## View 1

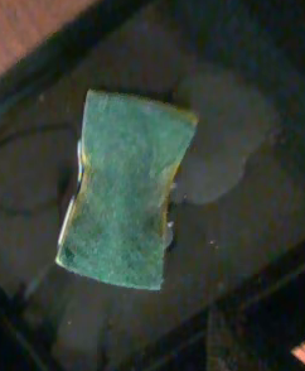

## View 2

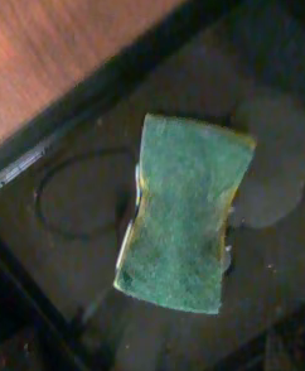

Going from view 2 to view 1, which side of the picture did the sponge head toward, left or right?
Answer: left
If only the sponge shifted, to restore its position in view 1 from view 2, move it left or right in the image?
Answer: left
